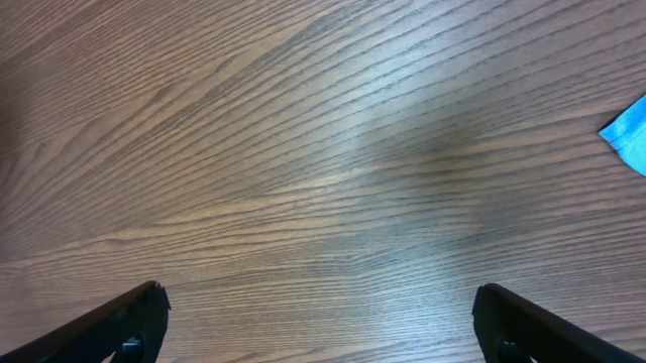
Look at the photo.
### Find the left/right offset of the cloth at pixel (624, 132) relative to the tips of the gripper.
194 millimetres to the right

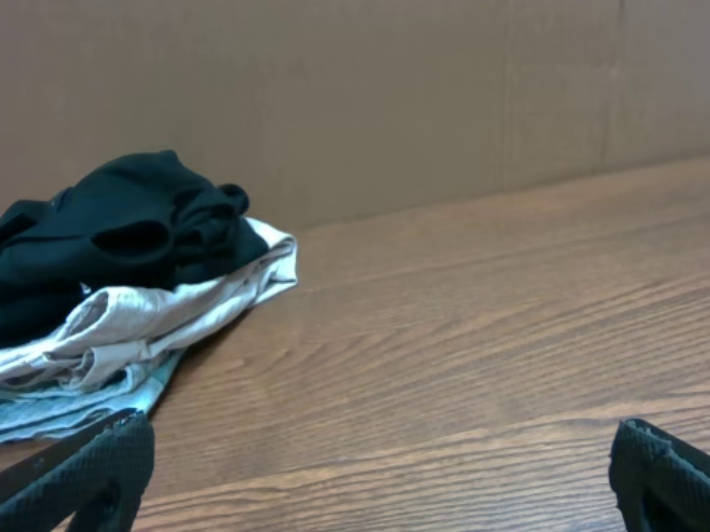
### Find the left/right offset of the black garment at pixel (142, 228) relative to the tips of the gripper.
172 millimetres to the left

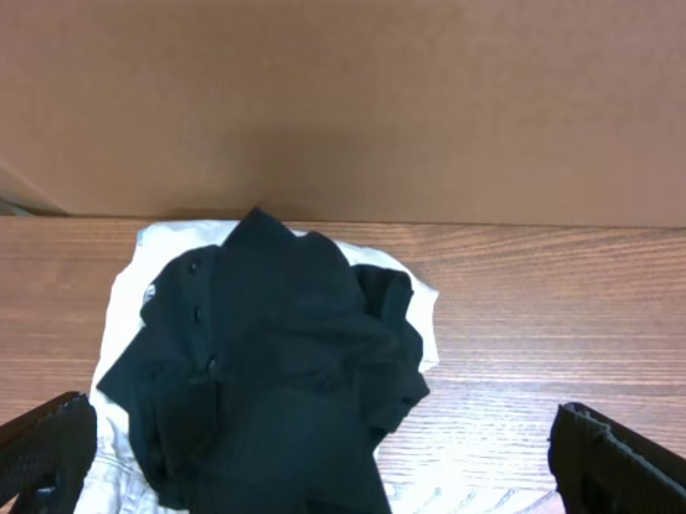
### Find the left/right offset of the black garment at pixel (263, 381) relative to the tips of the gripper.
40 millimetres to the left

